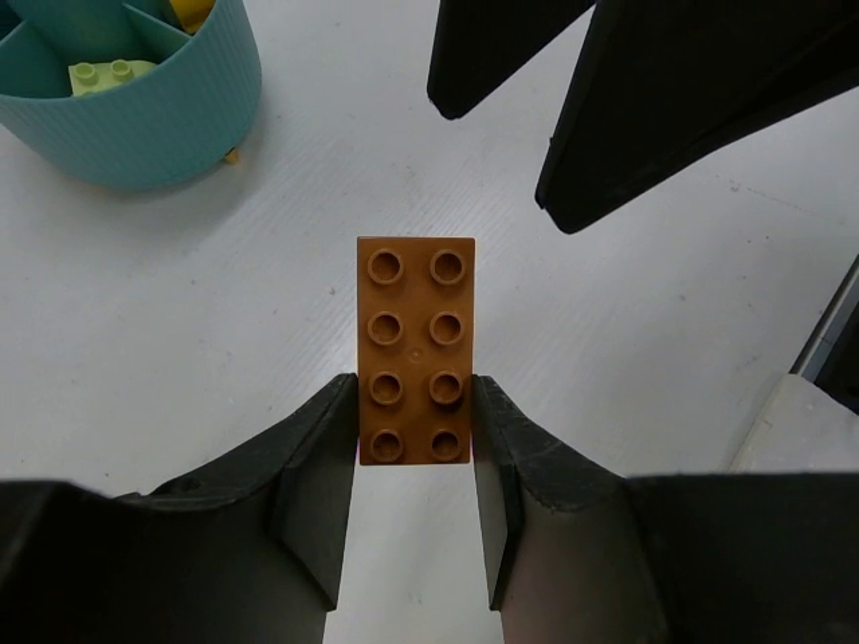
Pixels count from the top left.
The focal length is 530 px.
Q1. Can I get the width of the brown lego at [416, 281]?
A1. around 1.2 inches

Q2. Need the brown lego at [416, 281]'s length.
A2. around 2.5 inches

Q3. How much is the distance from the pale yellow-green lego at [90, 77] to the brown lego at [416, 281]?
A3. around 8.9 inches

